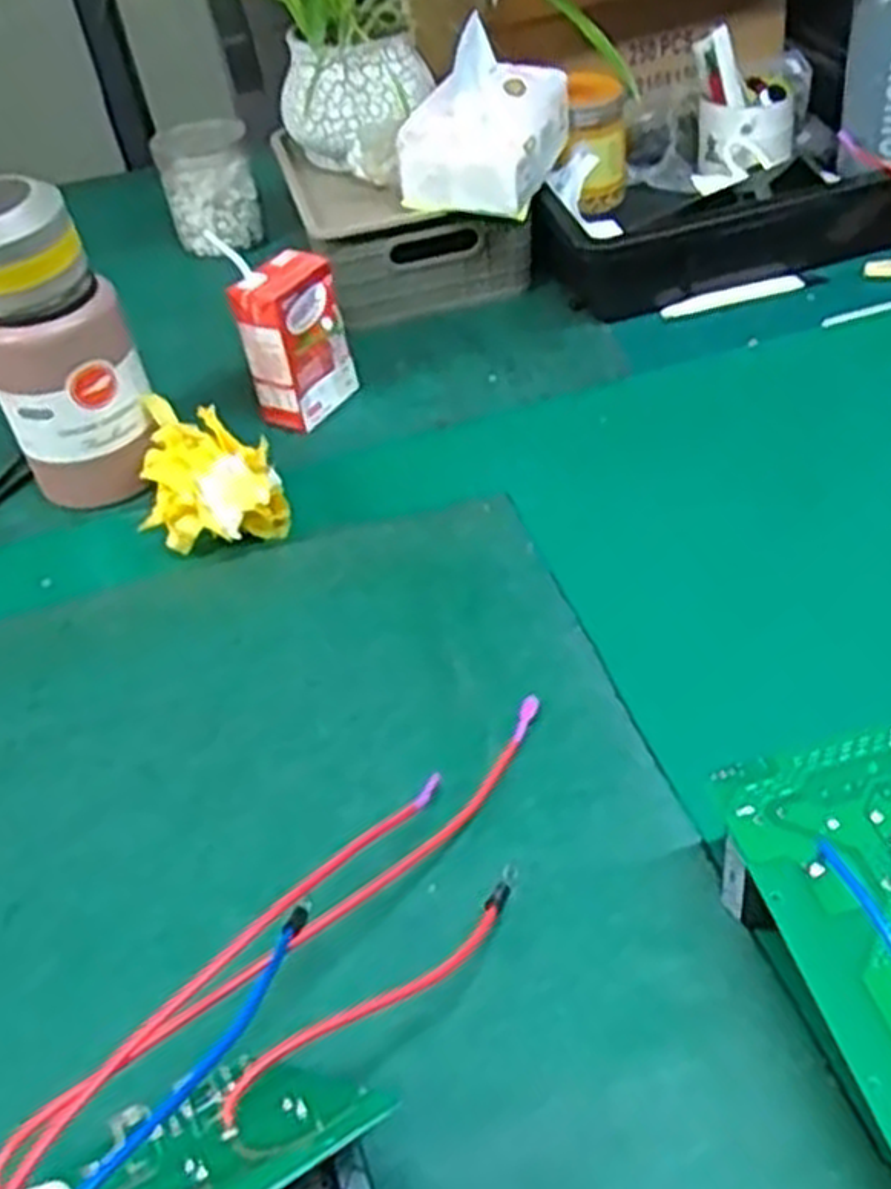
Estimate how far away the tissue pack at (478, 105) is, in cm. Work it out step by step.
Edges: (472, 13), (523, 219)
Actual span ≈ 16.2 cm
Span in pixels = sqrt((523 - 472)^2 + (219 - 13)^2) = 212 px
Focal length ≈ 1120 px
Distance from the camera = focal length * actual span / span in pixels = 1120 * 16.2 / 212 = 85.6 cm
